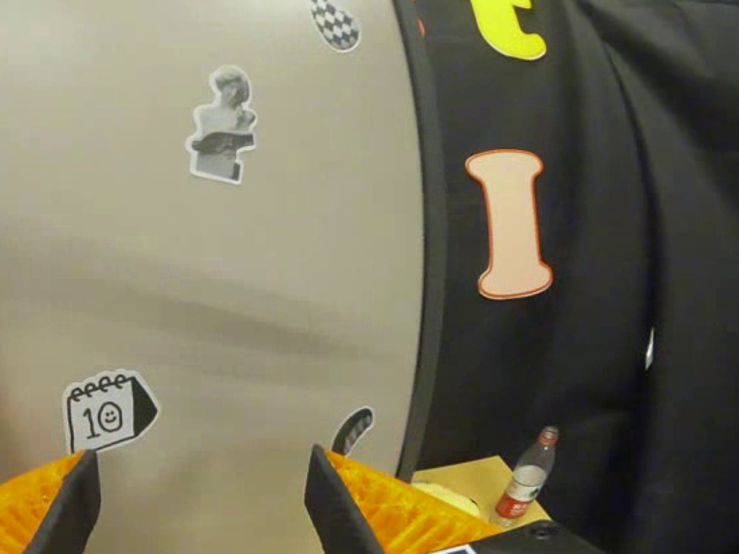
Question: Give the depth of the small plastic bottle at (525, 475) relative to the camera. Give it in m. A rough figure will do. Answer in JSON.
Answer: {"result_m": 0.63}

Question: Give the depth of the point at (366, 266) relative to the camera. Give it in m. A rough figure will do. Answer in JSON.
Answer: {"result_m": 0.29}

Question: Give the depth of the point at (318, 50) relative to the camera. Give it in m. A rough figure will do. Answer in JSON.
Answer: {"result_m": 0.23}

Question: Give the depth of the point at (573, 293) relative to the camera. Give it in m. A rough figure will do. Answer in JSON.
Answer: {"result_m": 0.88}

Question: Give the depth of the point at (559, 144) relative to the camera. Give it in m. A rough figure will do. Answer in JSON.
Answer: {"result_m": 0.84}

